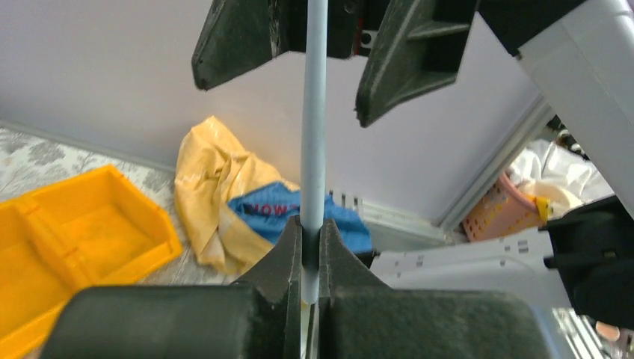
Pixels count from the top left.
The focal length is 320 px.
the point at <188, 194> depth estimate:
21.0 inches
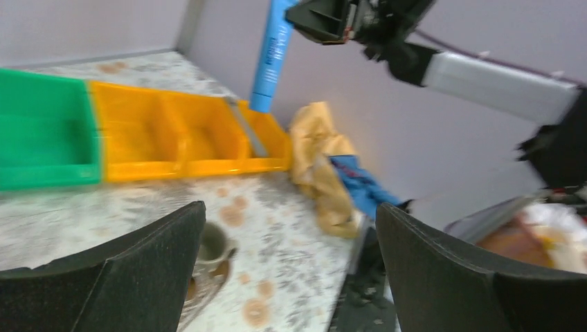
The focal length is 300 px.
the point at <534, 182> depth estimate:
16.3 inches
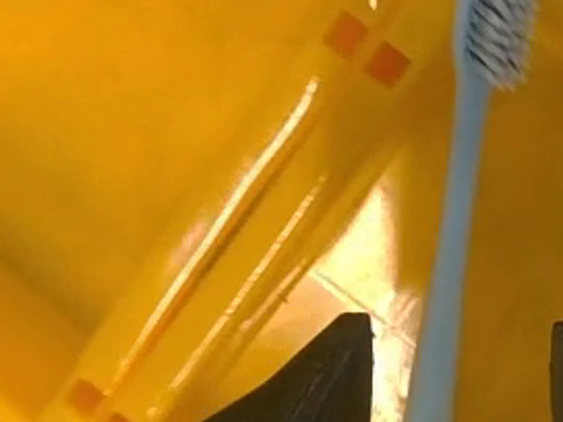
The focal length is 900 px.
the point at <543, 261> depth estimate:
9.2 inches
